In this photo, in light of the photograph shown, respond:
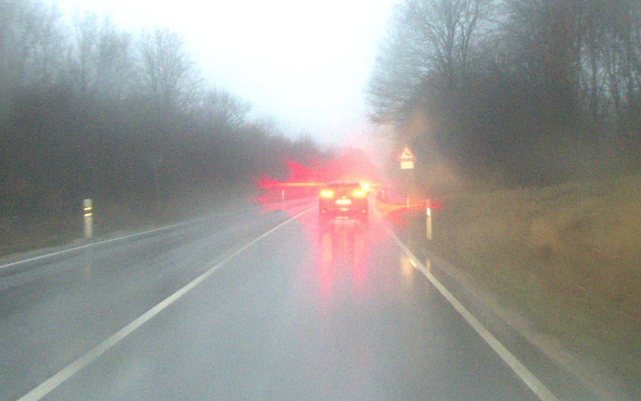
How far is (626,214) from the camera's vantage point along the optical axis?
13804mm

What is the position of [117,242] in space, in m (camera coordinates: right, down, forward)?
(-5.65, 1.12, 21.75)

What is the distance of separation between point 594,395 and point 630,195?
35.6ft

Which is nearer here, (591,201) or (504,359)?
(504,359)

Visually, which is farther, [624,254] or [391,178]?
[391,178]

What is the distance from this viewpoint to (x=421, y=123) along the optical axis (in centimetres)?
3519

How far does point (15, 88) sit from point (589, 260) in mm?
28705

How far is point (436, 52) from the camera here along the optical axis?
34585mm

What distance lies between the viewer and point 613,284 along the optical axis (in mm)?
10428

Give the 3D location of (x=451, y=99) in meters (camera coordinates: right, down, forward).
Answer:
(5.95, -4.36, 34.91)

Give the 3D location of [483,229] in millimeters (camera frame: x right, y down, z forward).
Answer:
(4186, 714, 19711)

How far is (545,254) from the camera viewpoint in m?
14.6

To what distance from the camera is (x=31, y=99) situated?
33975 mm

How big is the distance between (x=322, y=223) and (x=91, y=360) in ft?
63.7

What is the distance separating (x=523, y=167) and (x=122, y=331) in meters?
29.2

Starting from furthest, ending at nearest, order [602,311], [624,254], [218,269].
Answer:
[218,269] > [624,254] > [602,311]

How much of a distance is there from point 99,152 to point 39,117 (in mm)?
16545

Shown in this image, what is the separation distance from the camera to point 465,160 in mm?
34833

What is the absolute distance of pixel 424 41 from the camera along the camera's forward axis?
114 feet

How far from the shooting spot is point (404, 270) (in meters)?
35.5

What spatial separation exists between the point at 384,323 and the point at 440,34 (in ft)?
41.7

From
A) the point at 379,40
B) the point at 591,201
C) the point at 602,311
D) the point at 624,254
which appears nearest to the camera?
the point at 602,311
